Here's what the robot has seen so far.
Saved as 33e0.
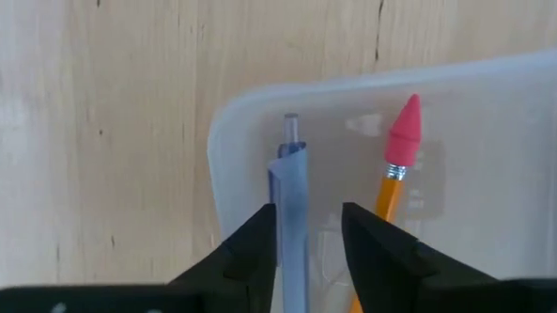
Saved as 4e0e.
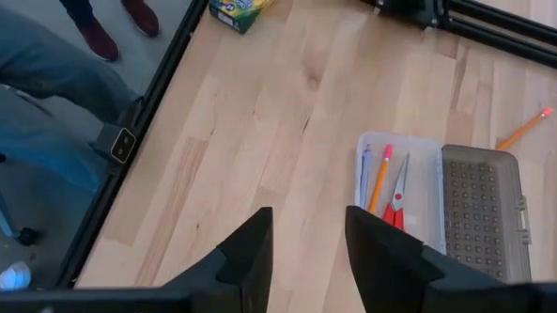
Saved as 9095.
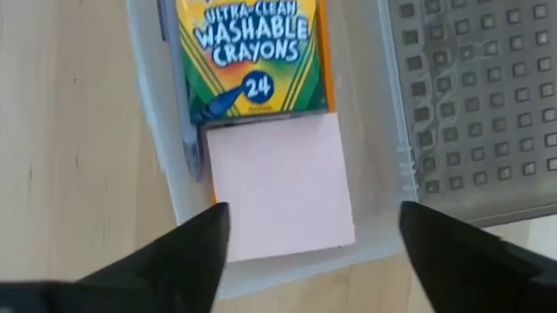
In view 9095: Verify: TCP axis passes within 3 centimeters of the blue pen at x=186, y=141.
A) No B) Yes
A) No

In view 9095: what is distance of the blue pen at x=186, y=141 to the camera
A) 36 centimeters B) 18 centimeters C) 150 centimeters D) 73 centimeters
B) 18 centimeters

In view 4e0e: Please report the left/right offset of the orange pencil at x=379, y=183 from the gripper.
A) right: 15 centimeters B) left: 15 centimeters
A) right: 15 centimeters

